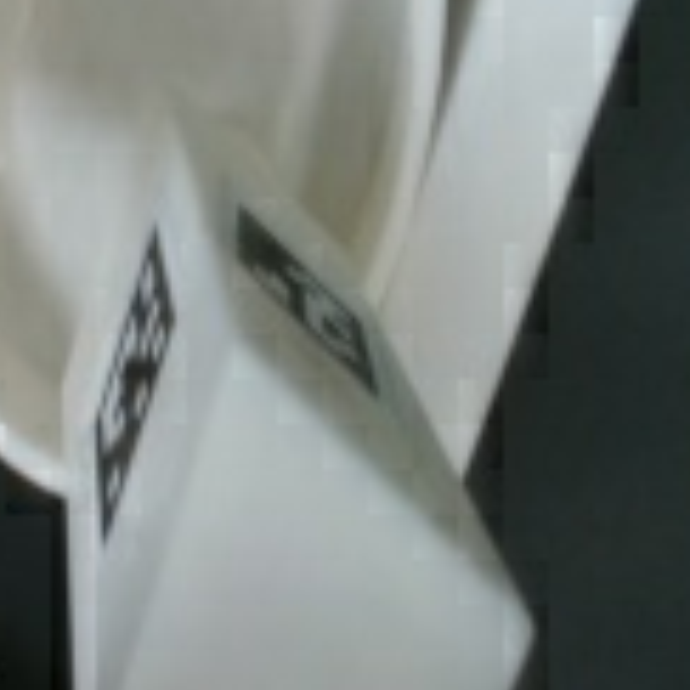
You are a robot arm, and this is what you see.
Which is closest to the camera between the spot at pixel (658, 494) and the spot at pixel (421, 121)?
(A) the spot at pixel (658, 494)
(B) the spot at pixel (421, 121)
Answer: B
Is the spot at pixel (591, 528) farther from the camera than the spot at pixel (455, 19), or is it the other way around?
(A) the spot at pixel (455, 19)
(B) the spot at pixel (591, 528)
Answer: B
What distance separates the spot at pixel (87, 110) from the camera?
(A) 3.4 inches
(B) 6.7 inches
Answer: B
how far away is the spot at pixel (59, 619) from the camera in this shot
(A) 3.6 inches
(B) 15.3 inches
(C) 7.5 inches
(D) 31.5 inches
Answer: C
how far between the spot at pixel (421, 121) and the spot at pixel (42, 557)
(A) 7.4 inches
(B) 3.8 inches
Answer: B
